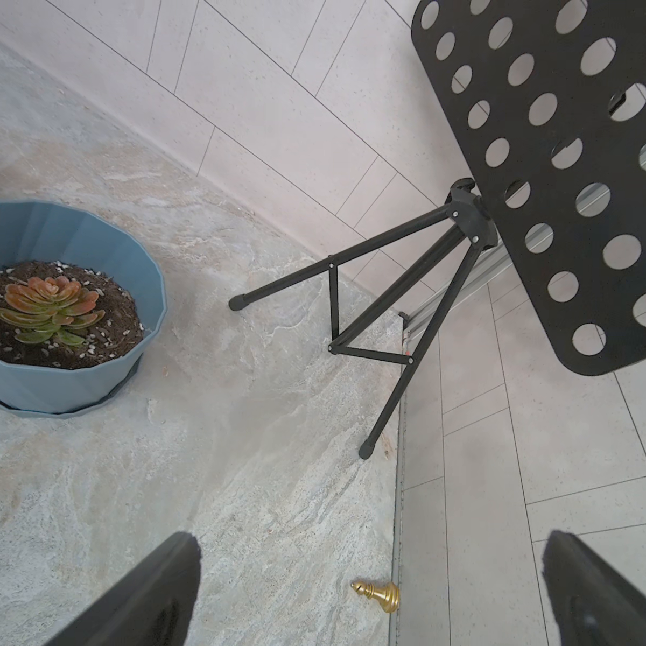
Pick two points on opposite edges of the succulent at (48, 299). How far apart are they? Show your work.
Actual size ≈ 4.6 cm
Edge pixels: (47, 339), (50, 278)
Size in the image = √((50 − 47)² + (339 − 278)²) = 61 px
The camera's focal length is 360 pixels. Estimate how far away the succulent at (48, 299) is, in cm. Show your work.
Depth = focal length × actual size / size in the image = 360 × 4.6 / 61 = 27.1 cm
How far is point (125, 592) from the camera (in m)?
0.072
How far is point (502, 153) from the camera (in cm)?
32.2
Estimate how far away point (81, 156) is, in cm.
46.7
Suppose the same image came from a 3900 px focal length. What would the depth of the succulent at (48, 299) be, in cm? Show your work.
Depth = focal length × actual size / size in the image = 3900 × 4.6 / 61 = 294.1 cm
